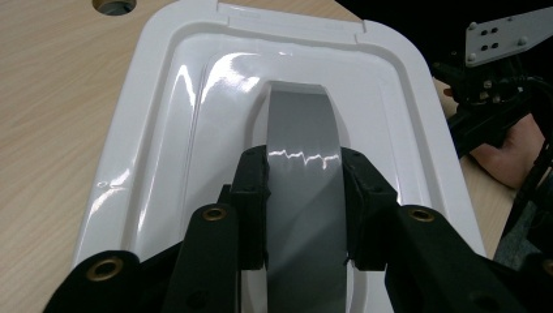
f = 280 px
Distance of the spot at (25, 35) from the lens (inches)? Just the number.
11.8
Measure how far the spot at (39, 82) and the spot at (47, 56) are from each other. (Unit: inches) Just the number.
1.4
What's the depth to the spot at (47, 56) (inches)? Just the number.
11.6
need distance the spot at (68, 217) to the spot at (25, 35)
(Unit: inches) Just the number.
8.4
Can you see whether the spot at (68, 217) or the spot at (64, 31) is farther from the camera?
spot at (64, 31)
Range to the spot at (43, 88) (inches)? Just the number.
11.0
